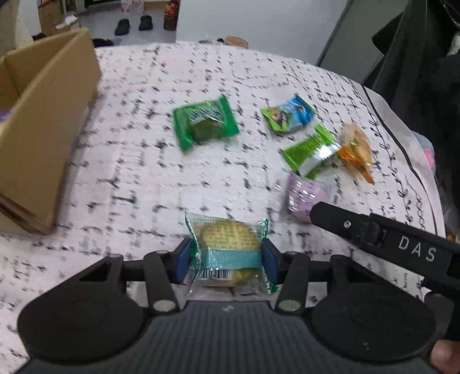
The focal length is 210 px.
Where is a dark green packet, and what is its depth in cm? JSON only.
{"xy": [198, 122], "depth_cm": 18.6}
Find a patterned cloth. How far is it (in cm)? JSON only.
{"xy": [131, 185], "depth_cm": 17.8}
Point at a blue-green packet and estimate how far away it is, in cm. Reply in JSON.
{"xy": [227, 253], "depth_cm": 13.1}
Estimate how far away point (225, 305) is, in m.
0.06
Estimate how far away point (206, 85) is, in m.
0.25
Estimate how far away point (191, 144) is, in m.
0.19
